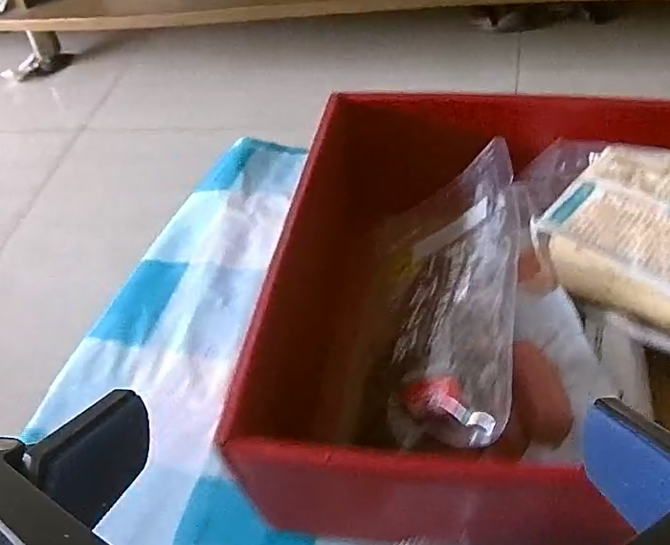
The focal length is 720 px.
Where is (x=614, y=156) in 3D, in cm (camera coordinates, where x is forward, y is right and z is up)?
(27.7, 11.5, 4.7)

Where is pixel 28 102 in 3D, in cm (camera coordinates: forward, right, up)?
(104.3, -48.9, 26.5)

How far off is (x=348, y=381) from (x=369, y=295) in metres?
0.048

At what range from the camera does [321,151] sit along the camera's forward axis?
0.972ft

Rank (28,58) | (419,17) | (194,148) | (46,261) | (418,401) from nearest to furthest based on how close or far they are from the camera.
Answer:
(418,401), (46,261), (194,148), (419,17), (28,58)

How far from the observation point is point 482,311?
0.809 feet

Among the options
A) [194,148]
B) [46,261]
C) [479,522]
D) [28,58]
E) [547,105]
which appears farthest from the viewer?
[28,58]

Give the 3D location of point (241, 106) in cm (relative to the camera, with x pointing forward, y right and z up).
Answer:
(91.9, -12.3, 21.6)

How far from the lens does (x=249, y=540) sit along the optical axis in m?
0.257

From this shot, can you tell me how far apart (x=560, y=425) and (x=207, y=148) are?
0.706 m

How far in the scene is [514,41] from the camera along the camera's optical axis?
916 mm

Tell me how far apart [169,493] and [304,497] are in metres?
0.078

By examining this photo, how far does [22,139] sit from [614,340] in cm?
93.7

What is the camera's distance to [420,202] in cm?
32.0

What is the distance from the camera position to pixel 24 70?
107.9 cm

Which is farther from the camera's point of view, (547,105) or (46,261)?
(46,261)

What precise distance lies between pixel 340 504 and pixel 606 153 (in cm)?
17.6

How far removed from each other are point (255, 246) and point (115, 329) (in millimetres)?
82

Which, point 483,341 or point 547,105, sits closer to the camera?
point 483,341

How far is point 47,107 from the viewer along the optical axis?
3.333ft

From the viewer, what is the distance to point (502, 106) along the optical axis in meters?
0.307

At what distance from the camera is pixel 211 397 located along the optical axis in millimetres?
304

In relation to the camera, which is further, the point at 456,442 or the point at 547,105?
the point at 547,105
